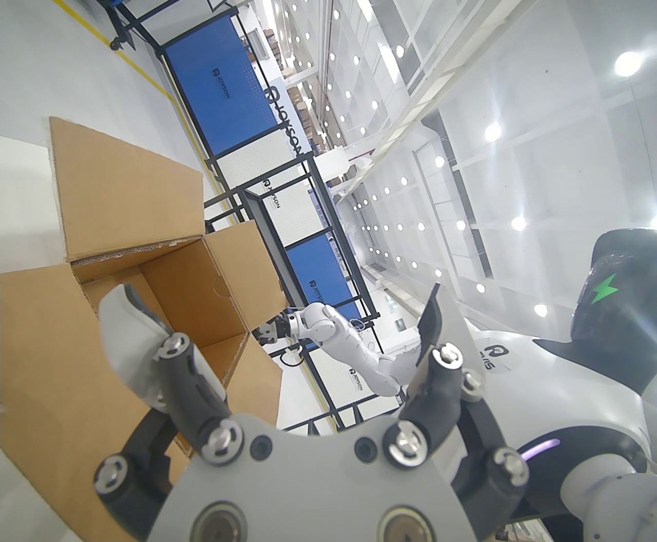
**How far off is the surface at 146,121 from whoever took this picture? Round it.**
2.0 m

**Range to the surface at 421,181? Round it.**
5.2 m

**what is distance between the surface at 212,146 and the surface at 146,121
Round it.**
1.1 m

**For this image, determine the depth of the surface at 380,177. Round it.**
6.2 m

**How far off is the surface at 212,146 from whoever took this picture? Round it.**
3.0 m

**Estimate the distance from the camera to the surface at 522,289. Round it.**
4.2 m

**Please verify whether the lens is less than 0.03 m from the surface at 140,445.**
no

